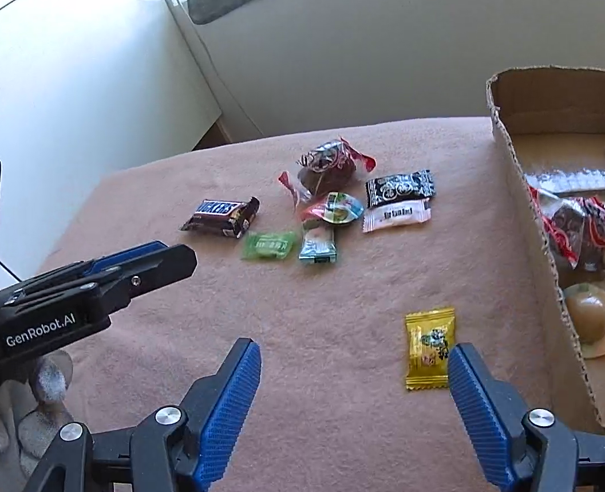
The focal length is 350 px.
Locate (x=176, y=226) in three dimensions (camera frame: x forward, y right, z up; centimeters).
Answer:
(34.6, -13.0, 2.0)

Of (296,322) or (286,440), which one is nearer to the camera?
(286,440)

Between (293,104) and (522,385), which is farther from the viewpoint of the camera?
(293,104)

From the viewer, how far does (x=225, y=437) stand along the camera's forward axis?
8.0cm

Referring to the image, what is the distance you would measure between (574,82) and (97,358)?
468 millimetres

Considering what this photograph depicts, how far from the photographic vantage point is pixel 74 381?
10.20 inches

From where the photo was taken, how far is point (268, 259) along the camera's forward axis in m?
0.267

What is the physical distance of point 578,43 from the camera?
1.400 ft

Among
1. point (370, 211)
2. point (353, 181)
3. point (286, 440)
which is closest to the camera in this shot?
point (286, 440)

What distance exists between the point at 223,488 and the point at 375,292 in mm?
151

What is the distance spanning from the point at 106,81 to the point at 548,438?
2.482ft

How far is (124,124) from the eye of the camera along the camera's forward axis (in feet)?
2.002

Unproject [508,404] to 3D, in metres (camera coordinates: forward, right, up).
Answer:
(0.071, 0.051, -0.040)

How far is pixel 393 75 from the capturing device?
640 mm

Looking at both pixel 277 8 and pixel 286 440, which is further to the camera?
pixel 277 8

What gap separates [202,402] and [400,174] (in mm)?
222

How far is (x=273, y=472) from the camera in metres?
0.161

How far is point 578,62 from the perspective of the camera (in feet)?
1.487

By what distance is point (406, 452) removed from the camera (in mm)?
144

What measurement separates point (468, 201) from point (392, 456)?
17.6 centimetres

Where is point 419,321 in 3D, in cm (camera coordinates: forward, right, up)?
(18.6, 6.5, -4.2)

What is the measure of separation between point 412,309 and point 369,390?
0.054m

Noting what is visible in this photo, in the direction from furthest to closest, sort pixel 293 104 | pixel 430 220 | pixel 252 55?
pixel 293 104
pixel 252 55
pixel 430 220
